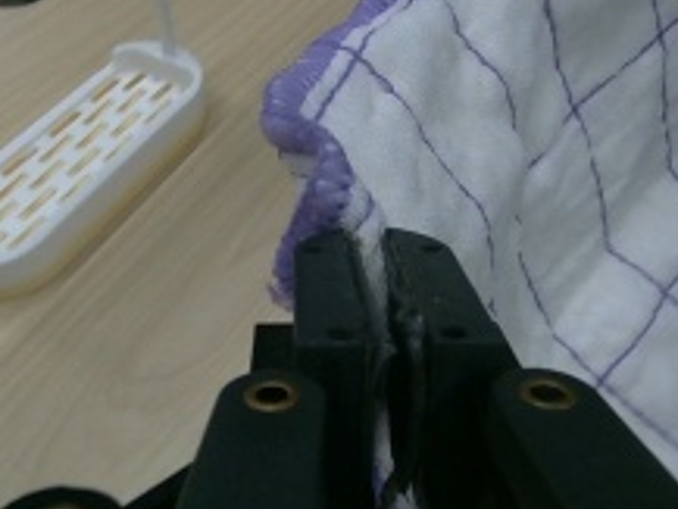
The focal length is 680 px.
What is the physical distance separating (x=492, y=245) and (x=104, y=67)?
11.48 inches

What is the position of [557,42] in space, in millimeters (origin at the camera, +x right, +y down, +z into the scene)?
(65, -64, 204)

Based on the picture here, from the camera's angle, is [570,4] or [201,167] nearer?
[570,4]

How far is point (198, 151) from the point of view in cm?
34.7

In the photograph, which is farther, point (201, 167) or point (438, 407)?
point (201, 167)

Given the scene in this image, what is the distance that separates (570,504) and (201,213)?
28.1 cm

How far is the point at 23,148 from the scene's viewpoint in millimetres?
324

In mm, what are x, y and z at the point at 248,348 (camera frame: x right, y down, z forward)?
(-37, 38, 278)

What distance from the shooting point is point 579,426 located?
0.067 meters

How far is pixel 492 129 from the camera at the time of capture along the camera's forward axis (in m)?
0.182

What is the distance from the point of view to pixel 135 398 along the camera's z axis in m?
0.262

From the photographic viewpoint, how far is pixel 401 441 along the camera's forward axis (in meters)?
0.088

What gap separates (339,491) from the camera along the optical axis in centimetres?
8.0

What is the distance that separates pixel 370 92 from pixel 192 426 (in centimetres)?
15.1

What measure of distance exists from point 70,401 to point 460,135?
18.2 cm

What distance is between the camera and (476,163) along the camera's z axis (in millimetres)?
176

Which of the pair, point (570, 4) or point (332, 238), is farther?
point (570, 4)

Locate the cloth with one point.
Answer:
(573, 113)
